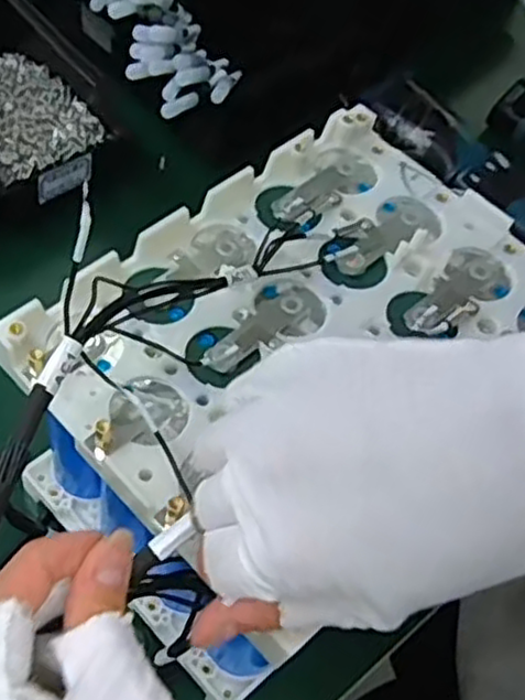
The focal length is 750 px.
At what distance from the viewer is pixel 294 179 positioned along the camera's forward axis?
1.289ft

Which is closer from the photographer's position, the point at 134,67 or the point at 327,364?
the point at 327,364

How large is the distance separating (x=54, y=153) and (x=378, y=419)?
38.4 centimetres

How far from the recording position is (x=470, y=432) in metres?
0.216

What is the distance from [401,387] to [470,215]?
20.0cm

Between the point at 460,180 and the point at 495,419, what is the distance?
0.413 m

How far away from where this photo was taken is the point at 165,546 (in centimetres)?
25.7

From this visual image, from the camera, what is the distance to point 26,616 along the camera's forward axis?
0.198m

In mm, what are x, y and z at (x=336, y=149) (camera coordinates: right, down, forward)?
(35, -101, 415)

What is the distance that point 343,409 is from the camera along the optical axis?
22.2 cm

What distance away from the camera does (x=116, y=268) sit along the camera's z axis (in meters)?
0.338

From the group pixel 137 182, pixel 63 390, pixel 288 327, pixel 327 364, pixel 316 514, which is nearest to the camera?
pixel 316 514

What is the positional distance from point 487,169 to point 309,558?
1.443 ft

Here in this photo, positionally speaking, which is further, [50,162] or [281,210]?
[50,162]

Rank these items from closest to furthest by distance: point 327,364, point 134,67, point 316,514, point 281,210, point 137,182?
point 316,514
point 327,364
point 281,210
point 134,67
point 137,182

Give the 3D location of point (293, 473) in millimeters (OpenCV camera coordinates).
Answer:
(8, 35, 212)

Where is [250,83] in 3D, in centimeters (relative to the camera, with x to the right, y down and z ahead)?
(-1.3, -20.0, 60.9)

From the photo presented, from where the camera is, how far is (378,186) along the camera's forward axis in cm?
40.3

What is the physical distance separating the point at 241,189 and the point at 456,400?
196 millimetres

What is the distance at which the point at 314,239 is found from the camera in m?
0.368

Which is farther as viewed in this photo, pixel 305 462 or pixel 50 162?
pixel 50 162

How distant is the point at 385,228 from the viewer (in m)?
0.384
